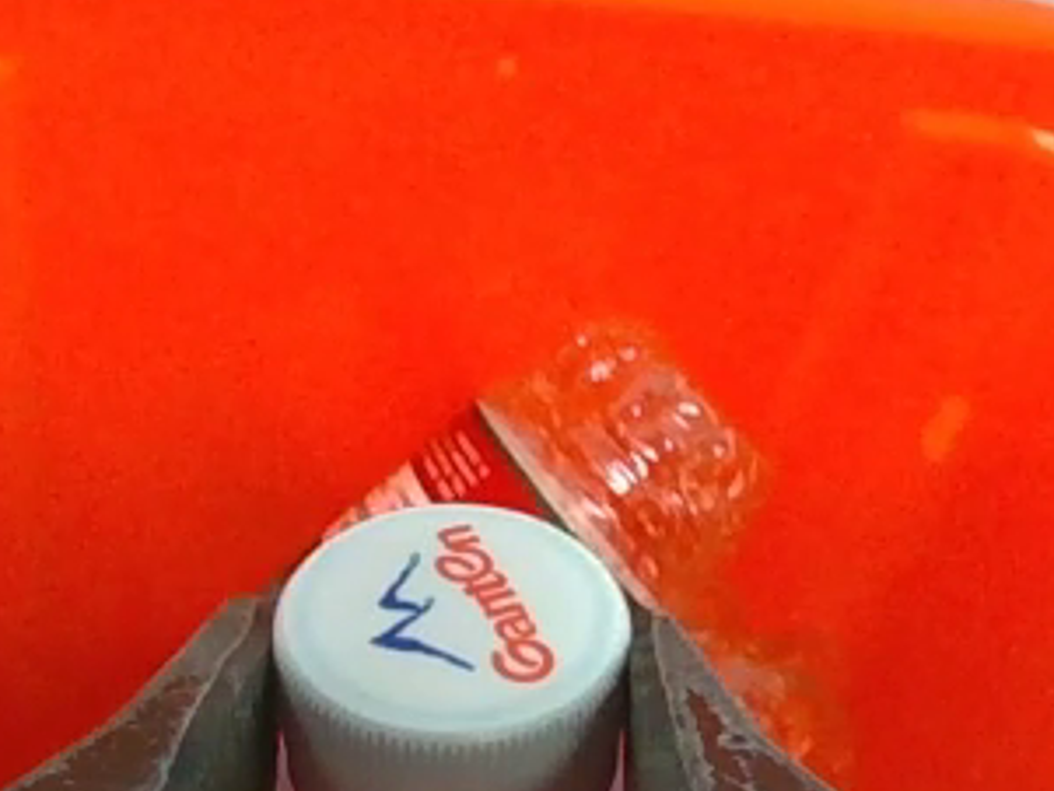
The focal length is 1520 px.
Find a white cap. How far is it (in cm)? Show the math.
Location: (446, 610)
Endpoints: (285, 684), (614, 684)
Size in the image = 614 − 285 = 329 px
Physical size ≈ 2.6 cm
Distance from the camera = focal length × physical size / size in the image = 1520 × 2.6 / 329 = 12.0 cm
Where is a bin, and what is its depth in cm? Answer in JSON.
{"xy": [15, 225], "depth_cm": 27.2}
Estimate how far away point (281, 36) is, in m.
0.266
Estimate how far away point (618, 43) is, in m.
0.285
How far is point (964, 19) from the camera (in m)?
0.305
